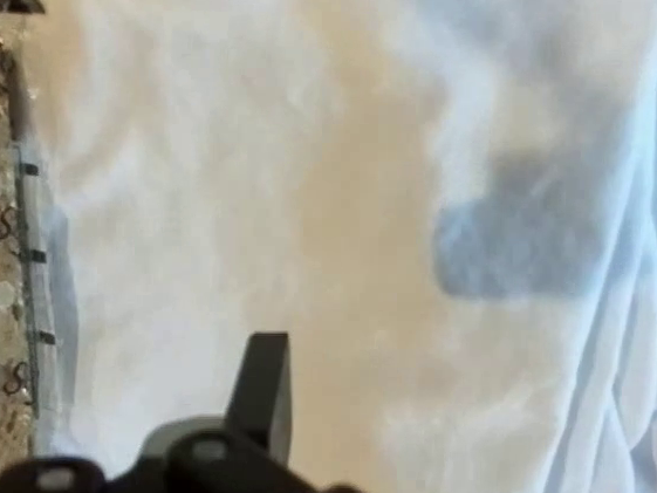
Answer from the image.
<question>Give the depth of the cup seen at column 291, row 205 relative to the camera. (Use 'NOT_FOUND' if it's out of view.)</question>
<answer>NOT_FOUND</answer>
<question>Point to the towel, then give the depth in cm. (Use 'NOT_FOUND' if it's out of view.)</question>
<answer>column 326, row 175, 22.0 centimetres</answer>
